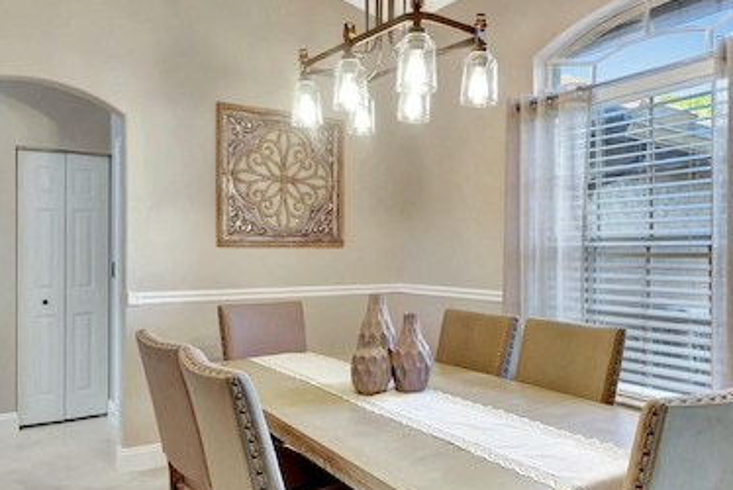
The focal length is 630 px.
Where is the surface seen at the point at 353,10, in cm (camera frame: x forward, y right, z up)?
(439, -8, 161)

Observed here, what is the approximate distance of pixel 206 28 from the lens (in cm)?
394

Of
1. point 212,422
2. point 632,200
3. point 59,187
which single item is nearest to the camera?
point 212,422

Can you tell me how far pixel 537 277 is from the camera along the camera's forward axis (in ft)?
11.0

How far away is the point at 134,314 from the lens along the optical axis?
12.2 feet

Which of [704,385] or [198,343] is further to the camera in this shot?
[198,343]

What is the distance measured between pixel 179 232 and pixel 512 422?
2.61 m

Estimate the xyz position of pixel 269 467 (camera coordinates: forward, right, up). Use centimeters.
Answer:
(149, -23, -53)

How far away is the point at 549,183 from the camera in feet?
10.9

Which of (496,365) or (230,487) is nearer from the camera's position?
(230,487)

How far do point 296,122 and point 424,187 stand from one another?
1.97 meters

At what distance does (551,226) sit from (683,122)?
0.82 metres

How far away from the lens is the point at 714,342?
8.24ft

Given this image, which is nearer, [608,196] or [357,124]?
[357,124]

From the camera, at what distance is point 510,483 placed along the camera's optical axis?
1.38 metres

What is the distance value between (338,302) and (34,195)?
223cm

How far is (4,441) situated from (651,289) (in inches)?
162

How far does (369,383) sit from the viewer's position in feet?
7.12

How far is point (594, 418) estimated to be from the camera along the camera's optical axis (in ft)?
6.11

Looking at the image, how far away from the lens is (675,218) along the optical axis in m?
2.85

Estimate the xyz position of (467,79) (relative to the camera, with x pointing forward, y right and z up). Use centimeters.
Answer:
(216, 35, 57)

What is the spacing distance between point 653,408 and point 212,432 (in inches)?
41.9

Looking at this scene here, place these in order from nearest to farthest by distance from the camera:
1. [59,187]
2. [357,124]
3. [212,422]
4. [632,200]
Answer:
[212,422] → [357,124] → [632,200] → [59,187]
